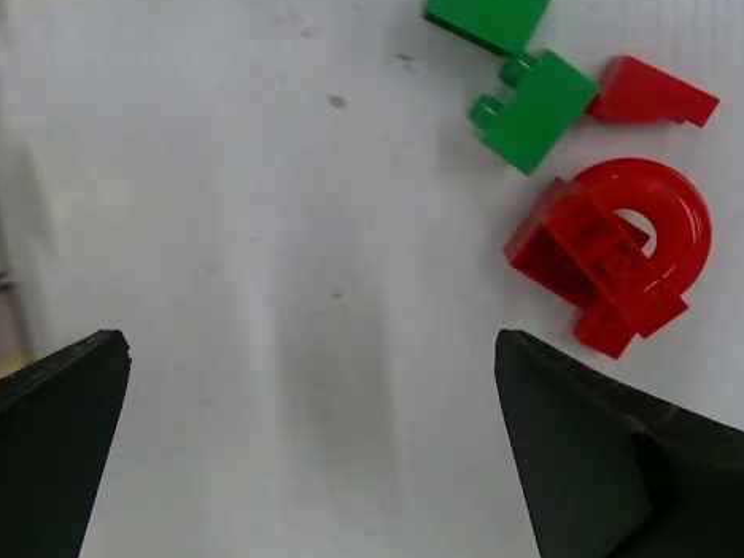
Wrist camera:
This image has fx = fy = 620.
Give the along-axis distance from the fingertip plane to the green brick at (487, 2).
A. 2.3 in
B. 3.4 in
B. 3.4 in
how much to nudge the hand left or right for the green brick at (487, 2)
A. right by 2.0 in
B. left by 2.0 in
A. right by 2.0 in
